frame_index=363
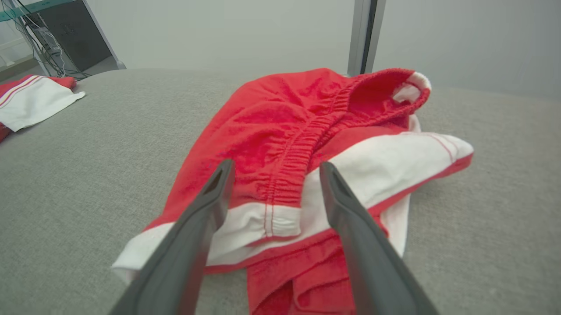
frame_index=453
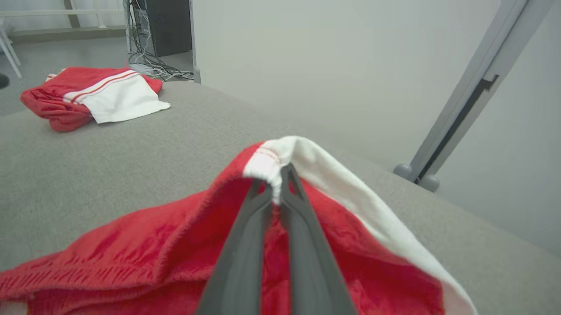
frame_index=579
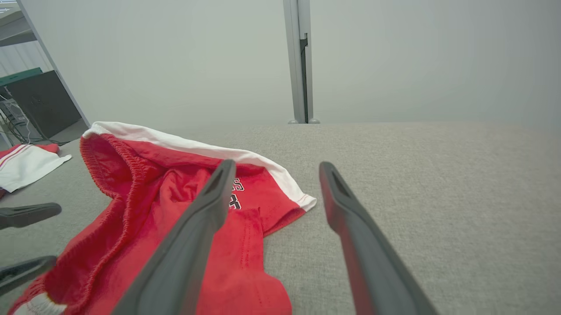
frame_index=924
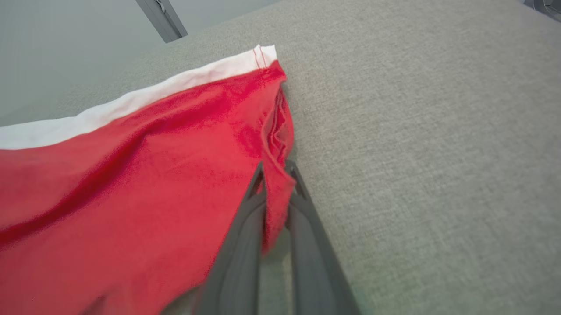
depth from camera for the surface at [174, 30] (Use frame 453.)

1727 millimeters

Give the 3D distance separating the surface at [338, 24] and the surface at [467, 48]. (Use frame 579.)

330 millimeters

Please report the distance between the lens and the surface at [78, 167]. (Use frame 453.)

242 millimeters

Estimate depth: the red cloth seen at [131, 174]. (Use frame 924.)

158 millimeters

